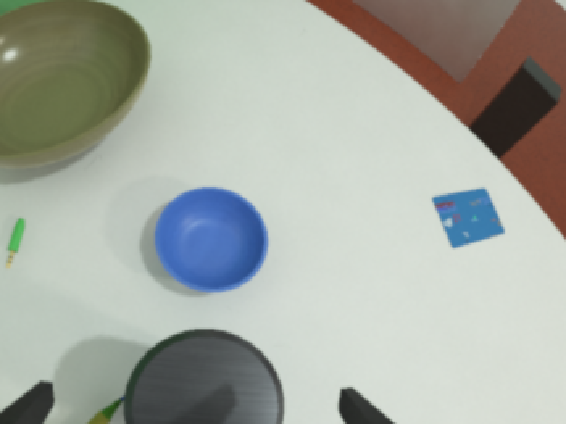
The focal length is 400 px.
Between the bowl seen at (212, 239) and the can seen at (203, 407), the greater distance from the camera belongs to the bowl.
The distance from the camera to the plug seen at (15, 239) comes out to 0.25 metres.
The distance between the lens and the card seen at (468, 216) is 0.38 metres.
